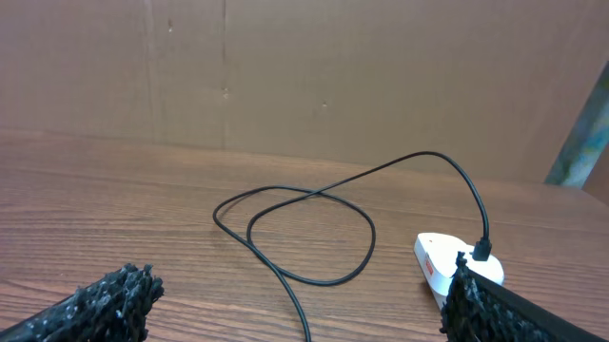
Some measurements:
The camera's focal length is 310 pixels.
How far away does the strip at (442, 261) sit from the point where this was shot?

305 mm

Determine the left-right offset of the strip at (442, 261) from the fingertips.

right by 139 mm

